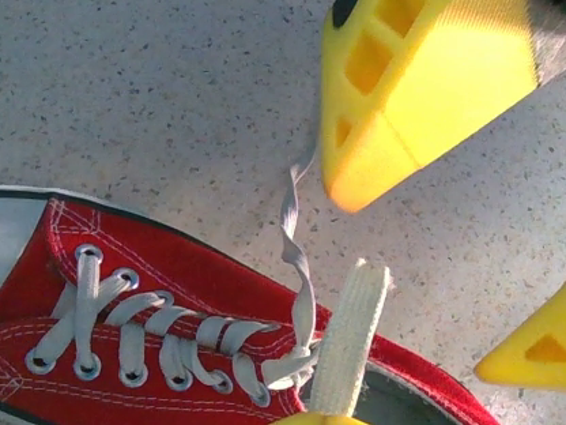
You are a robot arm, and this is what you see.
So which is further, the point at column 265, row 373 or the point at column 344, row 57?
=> point at column 265, row 373
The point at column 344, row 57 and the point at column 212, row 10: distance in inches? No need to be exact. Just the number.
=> 9
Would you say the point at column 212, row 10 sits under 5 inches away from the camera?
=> No.
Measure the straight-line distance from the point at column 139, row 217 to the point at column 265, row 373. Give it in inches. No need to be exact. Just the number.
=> 4
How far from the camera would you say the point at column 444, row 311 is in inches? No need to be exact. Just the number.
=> 10
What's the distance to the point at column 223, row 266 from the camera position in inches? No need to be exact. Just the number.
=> 8
